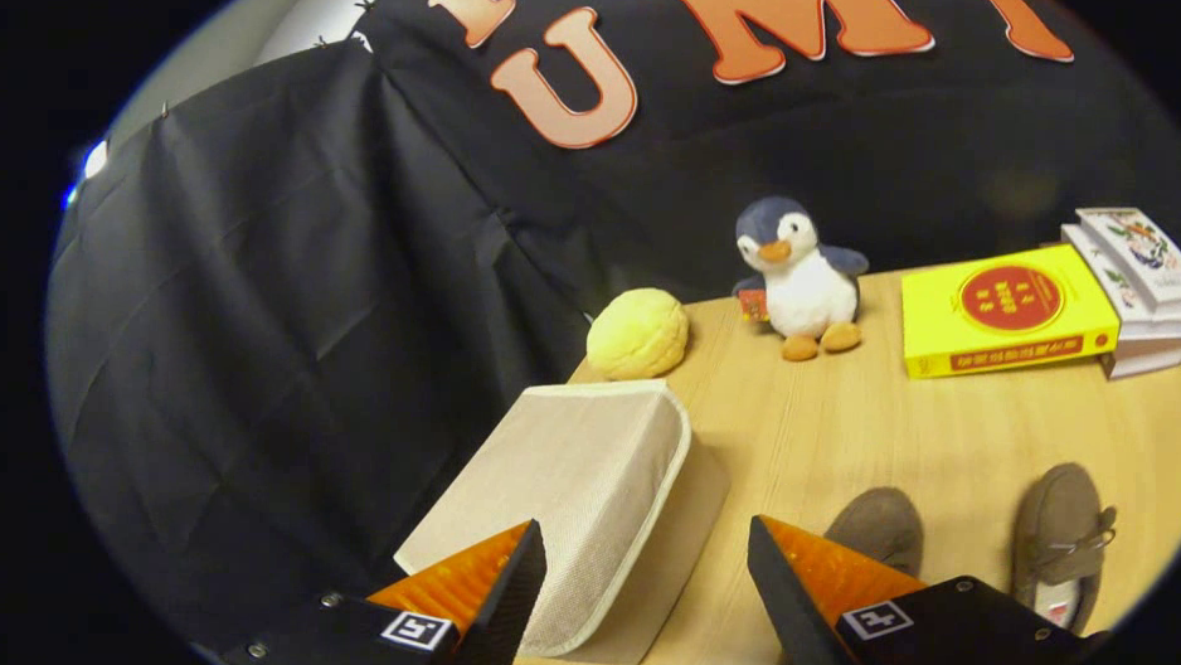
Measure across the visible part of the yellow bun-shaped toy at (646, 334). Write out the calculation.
True span ≈ 15.2 cm
Opposite edges: (588, 334), (689, 334)
Apparent span = 689 - 588 = 101 px
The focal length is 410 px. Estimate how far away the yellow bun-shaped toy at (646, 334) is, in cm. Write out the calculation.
Depth = focal length × true span / apparent span = 410 × 15.2 / 101 = 61.7 cm
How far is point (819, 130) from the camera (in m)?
0.507
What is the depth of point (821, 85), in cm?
44.2
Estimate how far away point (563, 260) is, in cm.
102.1
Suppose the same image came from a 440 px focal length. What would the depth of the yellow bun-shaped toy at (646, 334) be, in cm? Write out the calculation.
Depth = focal length × true span / apparent span = 440 × 15.2 / 101 = 66.2 cm
